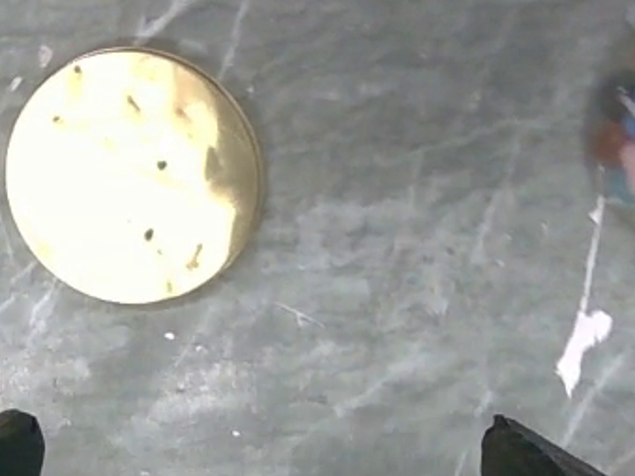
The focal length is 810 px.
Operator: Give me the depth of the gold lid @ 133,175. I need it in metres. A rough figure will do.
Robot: About 0.26 metres.
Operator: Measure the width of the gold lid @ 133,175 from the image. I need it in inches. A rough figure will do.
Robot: Around 3 inches, I'd say.
